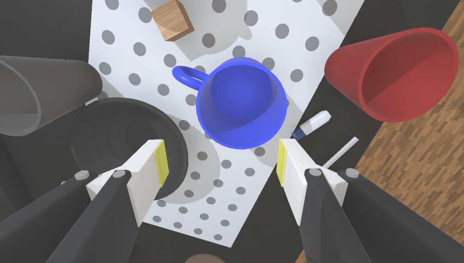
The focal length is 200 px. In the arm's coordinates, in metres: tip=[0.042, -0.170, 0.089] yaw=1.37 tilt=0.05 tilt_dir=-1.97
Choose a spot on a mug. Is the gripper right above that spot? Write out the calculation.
Mug: at (237, 102)
Going straight down, the gripper lands at: (232, 96)
Error right in the picture ≈ 0.006 m
Error up in the picture ≈ -0.008 m
Picture right, in the arm's axes = (cos(yaw), sin(yaw)) = (cos(1.37), sin(1.37)) = (0.199, 0.980)
Picture up, in the arm's axes = (-sin(yaw), cos(yaw)) = (-0.980, 0.199)
Move = error right × picture right + error up × picture up = 0.006 × (0.199, 0.980) + (-0.008) × (-0.980, 0.199) = (0.009, 0.004) m
Goal = tip + move = (0.042, -0.170) + (0.009, 0.004) = (0.051, -0.166) m
Distance to move = √(0.009² + 0.004²) = 0.010 m
Lined up (within 0.02 m)? 0.010 < 0.02, so yes
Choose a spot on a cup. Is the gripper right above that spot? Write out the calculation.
Cup: at (48, 90)
Going straight down, the gripper lands at: (232, 96)
Error right in the picture ≈ -0.167 m
Error up in the picture ≈ 0.025 m
Picture right, in the arm's axes = (cos(yaw), sin(yaw)) = (cos(1.37), sin(1.37)) = (0.199, 0.980)
Picture up, in the arm's axes = (-sin(yaw), cos(yaw)) = (-0.980, 0.199)
Move = error right × picture right + error up × picture up = -0.167 × (0.199, 0.980) + 0.025 × (-0.980, 0.199) = (-0.058, -0.159) m
Goal = tip + move = (0.042, -0.170) + (-0.058, -0.159) = (-0.016, -0.329) m
Distance to move = √((-0.058)² + (-0.159)²) = 0.169 m
Lined up (within 0.02 m)? 0.169 ≥ 0.02, so no
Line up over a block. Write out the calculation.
Block: at (172, 20)
Going straight down, the gripper lands at: (232, 96)
Error right in the picture ≈ -0.061 m
Error up in the picture ≈ 0.086 m
Picture right, in the arm's axes = (cos(yaw), sin(yaw)) = (cos(1.37), sin(1.37)) = (0.199, 0.980)
Picture up, in the arm's axes = (-sin(yaw), cos(yaw)) = (-0.980, 0.199)
Move = error right × picture right + error up × picture up = -0.061 × (0.199, 0.980) + 0.086 × (-0.980, 0.199) = (-0.096, -0.043) m
Goal = tip + move = (0.042, -0.170) + (-0.096, -0.043) = (-0.054, -0.213) m
Distance to move = √((-0.096)² + (-0.043)²) = 0.105 m
Lined up to begin with (within 0.02 m)? 0.105 ≥ 0.02, so no
